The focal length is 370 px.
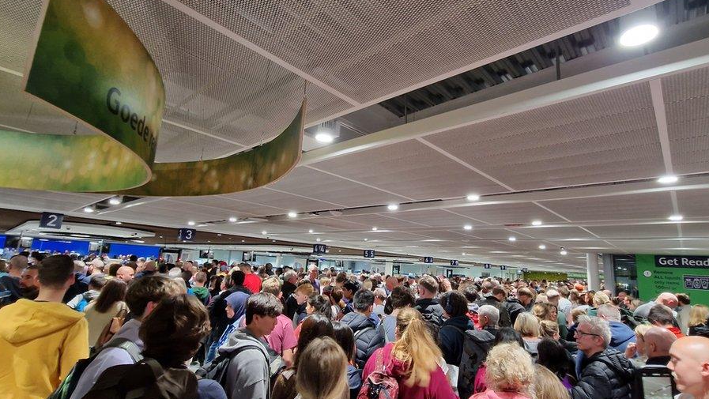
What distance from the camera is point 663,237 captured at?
31.0 ft

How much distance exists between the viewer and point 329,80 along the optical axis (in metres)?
2.75

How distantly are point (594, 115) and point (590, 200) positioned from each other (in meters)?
3.49

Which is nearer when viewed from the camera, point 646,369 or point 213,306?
point 646,369

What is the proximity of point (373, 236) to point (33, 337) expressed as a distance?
1223cm

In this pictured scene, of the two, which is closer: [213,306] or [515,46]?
[515,46]

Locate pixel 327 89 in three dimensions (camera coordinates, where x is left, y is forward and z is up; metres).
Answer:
(0.21, 2.88, 0.87)

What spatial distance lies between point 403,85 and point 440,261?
1177 inches

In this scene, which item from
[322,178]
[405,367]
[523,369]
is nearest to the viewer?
[523,369]

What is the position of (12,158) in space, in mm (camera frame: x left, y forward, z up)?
(3275, 3613, 395)

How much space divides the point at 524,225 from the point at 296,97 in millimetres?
7651

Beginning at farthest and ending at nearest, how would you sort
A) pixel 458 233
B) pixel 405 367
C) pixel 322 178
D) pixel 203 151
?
pixel 458 233, pixel 322 178, pixel 203 151, pixel 405 367

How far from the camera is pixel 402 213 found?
8298mm

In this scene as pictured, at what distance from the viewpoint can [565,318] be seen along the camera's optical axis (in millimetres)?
7075

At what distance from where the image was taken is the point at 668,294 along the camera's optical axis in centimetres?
651

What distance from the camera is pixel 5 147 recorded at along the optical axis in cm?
363

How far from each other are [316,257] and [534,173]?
34226 millimetres

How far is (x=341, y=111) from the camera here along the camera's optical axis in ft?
10.6

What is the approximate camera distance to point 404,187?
5841mm

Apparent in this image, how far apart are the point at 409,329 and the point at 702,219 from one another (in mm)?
7392

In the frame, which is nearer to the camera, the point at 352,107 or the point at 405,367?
the point at 405,367

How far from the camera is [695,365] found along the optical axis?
1.76m

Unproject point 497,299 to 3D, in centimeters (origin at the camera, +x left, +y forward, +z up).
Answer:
(-254, 640, -176)
